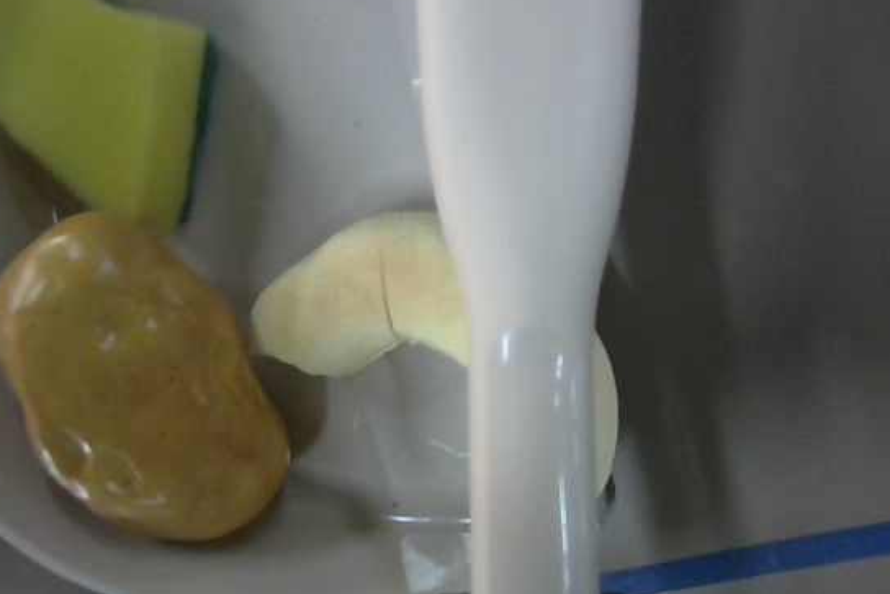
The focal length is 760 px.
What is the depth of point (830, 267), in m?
0.20
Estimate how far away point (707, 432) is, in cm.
21.4
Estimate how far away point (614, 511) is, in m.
0.23
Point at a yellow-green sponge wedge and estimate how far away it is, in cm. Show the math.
Position in the image: (90, 81)
Edges: (55, 176), (112, 5)
Size in pixels = √((112 - 55)² + (176 - 5)²) = 180 px
Real size ≈ 5.0 cm
Distance = focal length × real size / size in pixels = 760 × 5.0 / 180 = 21.1 cm
